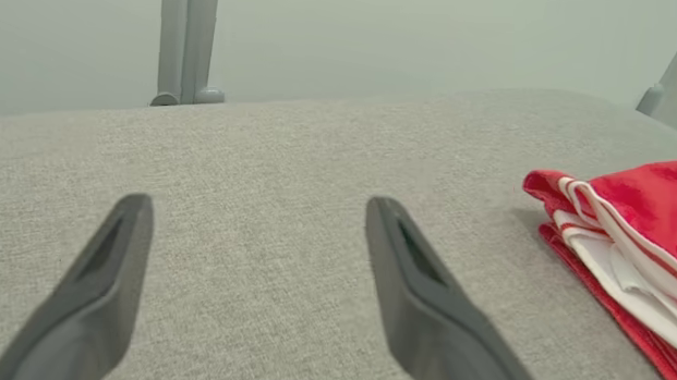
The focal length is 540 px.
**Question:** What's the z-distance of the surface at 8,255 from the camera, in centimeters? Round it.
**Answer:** 21 cm

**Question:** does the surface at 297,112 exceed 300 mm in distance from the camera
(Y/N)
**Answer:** Y

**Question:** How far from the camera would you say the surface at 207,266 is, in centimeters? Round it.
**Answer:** 23 cm

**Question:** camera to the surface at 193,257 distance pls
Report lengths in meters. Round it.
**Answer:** 0.24 m

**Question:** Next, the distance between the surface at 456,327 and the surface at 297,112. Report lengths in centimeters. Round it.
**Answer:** 36 cm

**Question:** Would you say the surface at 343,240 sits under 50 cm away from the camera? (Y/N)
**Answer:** Y

